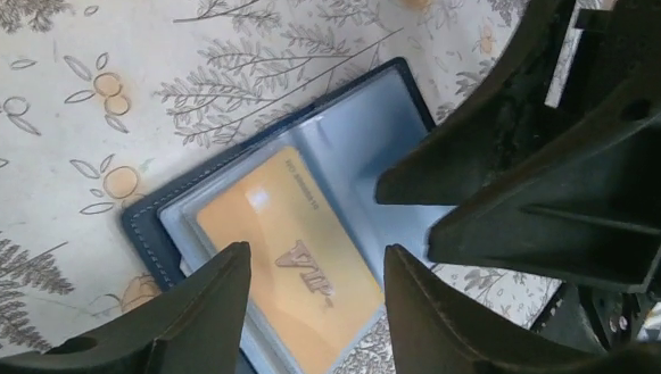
So how far is the point at (350,71) from the point at (265,109) (inches)? Round it.
Approx. 2 inches.
Is the point at (635,116) less than 10 inches from the camera? Reply YES or NO.
YES.
How far from the camera would you say the point at (350,71) is (inches)? Round it.
Approx. 10 inches.
Checking: how far is the point at (231,58) from my camera right now (inches)? Round it.
Approx. 8 inches.
Camera-to-point at (193,256) range (inches)? Round it.
Approx. 7 inches.
